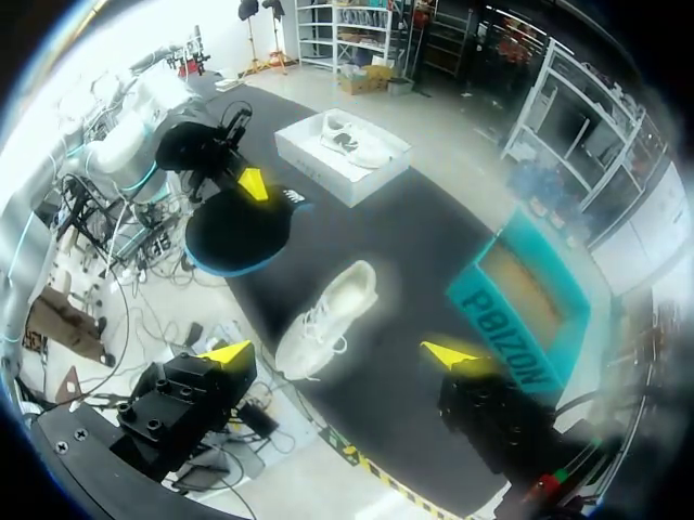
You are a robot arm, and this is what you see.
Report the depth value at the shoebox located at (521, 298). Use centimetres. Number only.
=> 51.4
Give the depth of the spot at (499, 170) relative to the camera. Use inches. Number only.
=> 76.8
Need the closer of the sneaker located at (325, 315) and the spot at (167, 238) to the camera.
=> sneaker located at (325, 315)
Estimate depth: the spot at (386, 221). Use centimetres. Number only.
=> 62.6
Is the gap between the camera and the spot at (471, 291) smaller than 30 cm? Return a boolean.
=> False
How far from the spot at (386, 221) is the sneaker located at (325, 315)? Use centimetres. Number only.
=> 33.9
